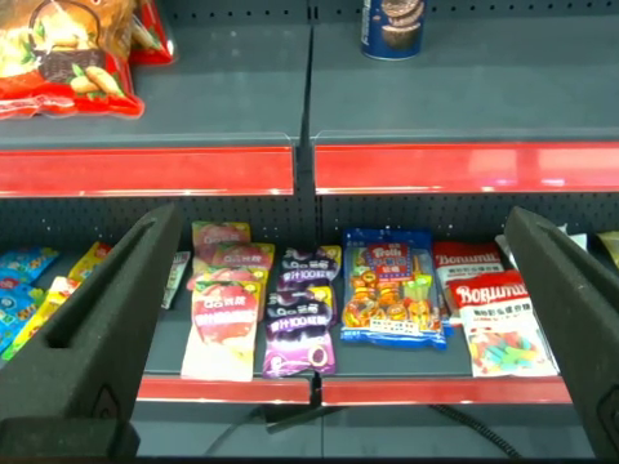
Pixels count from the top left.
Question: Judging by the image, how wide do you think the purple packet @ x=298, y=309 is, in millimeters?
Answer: 95 mm or so.

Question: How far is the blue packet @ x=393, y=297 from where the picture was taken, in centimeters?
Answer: 68 cm, roughly.

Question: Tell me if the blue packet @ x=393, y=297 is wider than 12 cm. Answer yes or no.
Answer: yes

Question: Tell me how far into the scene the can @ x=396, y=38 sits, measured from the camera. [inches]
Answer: It's about 17 in away.

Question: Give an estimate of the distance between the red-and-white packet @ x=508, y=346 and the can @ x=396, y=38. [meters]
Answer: Around 0.47 m, point to point.

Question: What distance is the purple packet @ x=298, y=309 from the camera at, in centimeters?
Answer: I'd estimate 69 cm.

